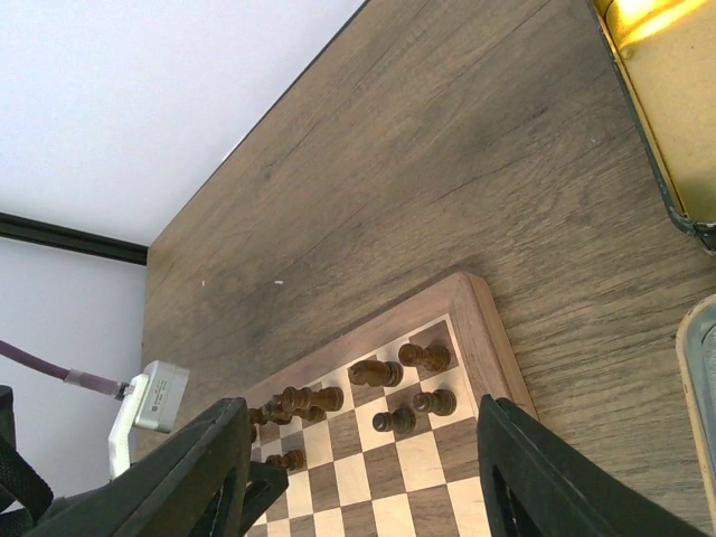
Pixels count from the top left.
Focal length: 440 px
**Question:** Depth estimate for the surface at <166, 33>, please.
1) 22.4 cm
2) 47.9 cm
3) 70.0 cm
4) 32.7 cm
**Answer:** 2

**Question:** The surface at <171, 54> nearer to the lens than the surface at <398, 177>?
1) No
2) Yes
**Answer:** 1

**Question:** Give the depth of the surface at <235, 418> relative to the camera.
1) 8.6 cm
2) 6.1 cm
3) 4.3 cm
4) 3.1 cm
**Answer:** 1

